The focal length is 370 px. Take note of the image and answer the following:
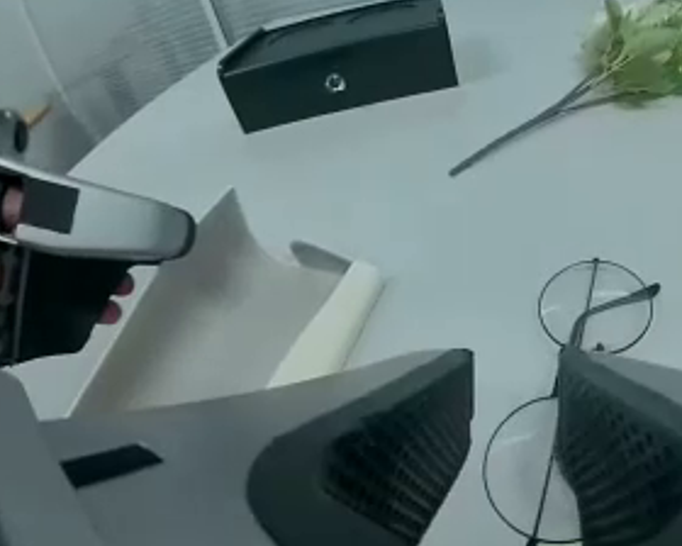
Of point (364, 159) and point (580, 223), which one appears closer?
point (580, 223)

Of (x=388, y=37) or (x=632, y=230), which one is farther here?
(x=388, y=37)

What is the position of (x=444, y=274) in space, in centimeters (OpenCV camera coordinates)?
(5.5, 0.2, 20.3)

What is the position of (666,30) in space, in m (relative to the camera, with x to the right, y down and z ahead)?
(0.230, -0.177, 0.159)

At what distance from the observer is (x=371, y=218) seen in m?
0.26

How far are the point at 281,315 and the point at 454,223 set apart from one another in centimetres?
11.5

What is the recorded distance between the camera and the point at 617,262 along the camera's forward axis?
0.514 feet

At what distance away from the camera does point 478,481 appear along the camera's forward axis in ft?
0.45

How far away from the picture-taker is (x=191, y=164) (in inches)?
16.84

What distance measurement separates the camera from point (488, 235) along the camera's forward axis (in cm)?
20.5

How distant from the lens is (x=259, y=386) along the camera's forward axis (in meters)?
0.21

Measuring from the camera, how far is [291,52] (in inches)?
14.29

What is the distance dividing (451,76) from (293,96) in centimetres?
16.9

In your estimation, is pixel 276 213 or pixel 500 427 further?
pixel 276 213

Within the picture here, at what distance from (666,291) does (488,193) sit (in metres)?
0.13

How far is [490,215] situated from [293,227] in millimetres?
142

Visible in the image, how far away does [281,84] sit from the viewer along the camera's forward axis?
37.1 cm
